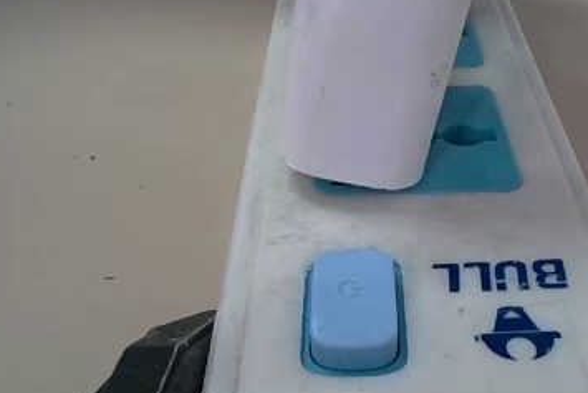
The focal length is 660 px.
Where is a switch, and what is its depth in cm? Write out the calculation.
Pixel: (350, 307)
Edge pixels: (303, 311), (401, 311)
Span in pixels = 401 − 303 = 98 px
Real span ≈ 1.2 cm
Depth = focal length × real span ÷ span in pixels = 660 × 1.2 ÷ 98 = 8.1 cm
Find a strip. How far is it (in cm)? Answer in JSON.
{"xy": [436, 324], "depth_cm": 8.0}
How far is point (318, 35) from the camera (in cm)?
8.5
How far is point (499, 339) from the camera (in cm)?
7.9
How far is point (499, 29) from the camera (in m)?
0.140
